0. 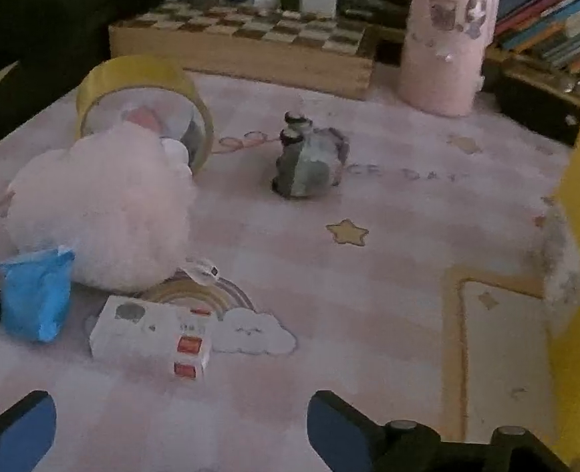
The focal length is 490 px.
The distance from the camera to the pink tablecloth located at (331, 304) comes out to 262 millimetres.
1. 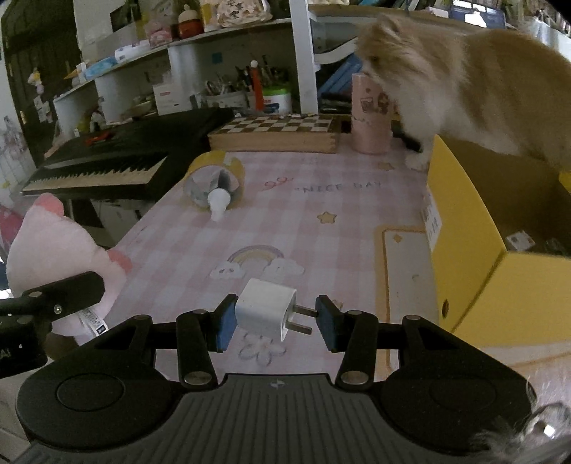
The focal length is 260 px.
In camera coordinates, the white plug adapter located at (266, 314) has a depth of 123 millimetres.
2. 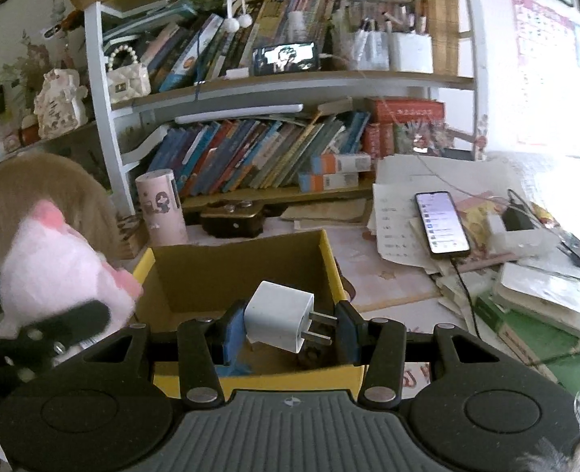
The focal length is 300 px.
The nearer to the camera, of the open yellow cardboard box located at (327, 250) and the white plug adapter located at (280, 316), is the white plug adapter.
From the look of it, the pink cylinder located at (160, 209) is 559 millimetres from the camera.
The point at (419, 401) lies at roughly 52 millimetres from the camera.
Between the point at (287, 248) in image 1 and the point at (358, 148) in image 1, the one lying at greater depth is the point at (358, 148) in image 1.
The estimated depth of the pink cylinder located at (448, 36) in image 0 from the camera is 436 millimetres.
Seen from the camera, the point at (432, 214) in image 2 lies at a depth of 507 millimetres.
